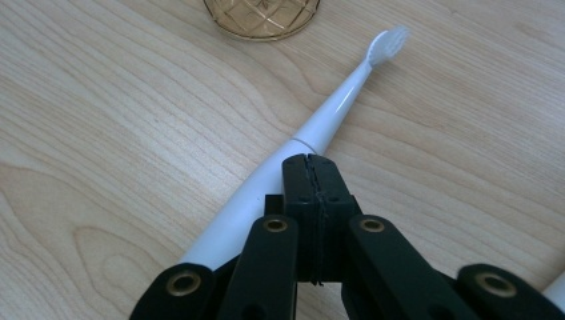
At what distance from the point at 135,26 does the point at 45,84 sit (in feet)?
0.189

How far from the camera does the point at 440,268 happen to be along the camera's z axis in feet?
0.382

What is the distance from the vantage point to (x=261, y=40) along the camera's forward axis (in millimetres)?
162

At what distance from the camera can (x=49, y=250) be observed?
0.120 meters

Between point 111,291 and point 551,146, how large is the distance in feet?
0.676

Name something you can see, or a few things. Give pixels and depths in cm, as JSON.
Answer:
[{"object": "toothbrush", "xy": [333, 114], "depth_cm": 13.8}]

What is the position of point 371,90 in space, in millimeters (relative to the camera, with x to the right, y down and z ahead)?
(46, -36, 150)

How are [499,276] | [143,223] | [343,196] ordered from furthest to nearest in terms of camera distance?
[143,223] > [343,196] > [499,276]

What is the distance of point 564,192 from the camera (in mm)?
128

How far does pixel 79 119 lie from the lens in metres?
0.145

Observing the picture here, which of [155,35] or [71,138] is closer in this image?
[71,138]

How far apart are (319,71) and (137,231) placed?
0.385 ft

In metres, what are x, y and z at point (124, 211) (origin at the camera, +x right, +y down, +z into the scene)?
(-0.069, 0.023, 0.127)

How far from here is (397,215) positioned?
12.5 centimetres

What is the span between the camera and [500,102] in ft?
0.483

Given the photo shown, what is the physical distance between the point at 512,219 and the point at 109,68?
211 millimetres

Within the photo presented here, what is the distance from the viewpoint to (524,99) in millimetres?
148

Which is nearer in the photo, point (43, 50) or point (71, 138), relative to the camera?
point (71, 138)
